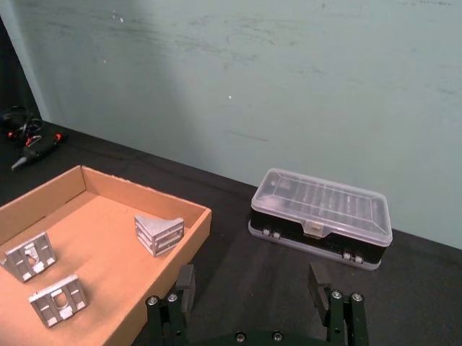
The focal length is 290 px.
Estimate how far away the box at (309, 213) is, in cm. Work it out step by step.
Real size ≈ 15.5 cm
Endpoints: (253, 198), (392, 236)
Apparent size = √((392 - 253)² + (236 - 198)²) = 144 px
Depth = focal length · real size / apparent size = 290 · 15.5 / 144 = 31.2 cm
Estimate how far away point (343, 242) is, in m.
0.316
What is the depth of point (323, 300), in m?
0.137
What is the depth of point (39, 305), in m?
0.223
